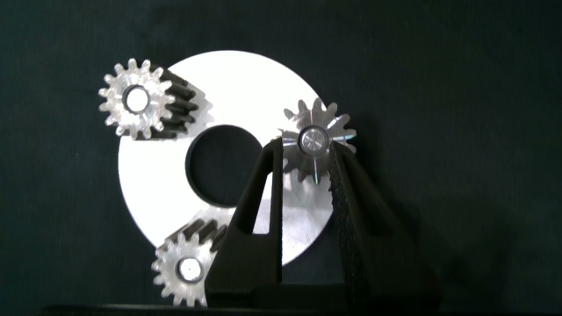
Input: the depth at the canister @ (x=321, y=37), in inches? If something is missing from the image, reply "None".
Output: None
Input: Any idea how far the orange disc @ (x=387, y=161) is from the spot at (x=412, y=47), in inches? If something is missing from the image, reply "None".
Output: None
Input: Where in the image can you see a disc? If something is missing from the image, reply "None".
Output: (x=158, y=206)
